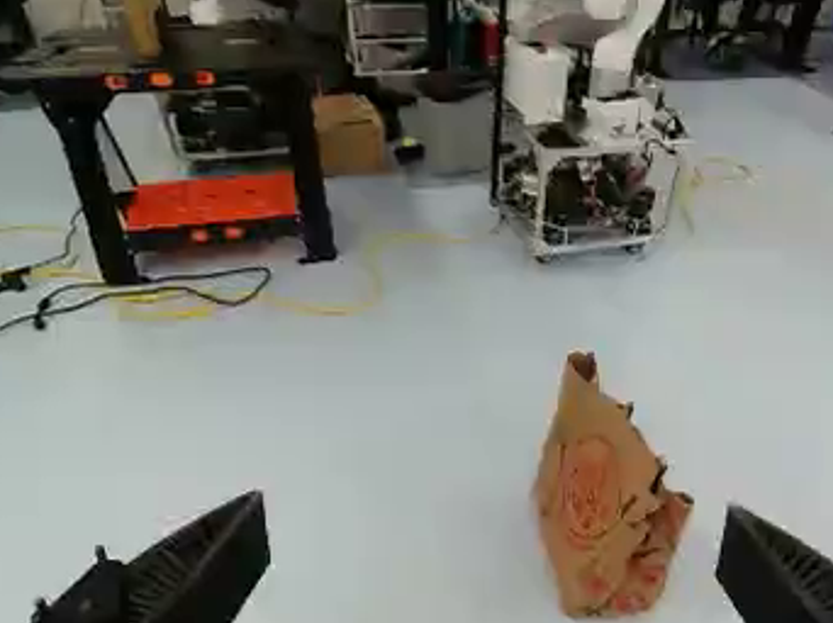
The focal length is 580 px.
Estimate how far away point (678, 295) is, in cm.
193.0
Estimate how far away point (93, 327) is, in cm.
171.5
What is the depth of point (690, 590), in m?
1.120
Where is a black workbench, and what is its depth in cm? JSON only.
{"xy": [176, 71], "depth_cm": 149.5}
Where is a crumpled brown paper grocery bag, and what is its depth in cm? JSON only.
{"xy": [610, 497], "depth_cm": 101.0}
